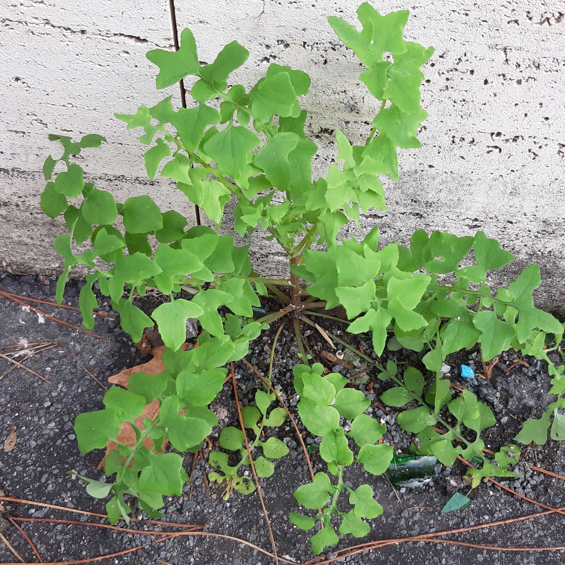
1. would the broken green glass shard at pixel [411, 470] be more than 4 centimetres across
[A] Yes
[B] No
B
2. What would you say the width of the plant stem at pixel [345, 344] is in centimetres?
0.4 centimetres
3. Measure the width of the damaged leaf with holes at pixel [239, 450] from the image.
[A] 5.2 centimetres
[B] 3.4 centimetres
A
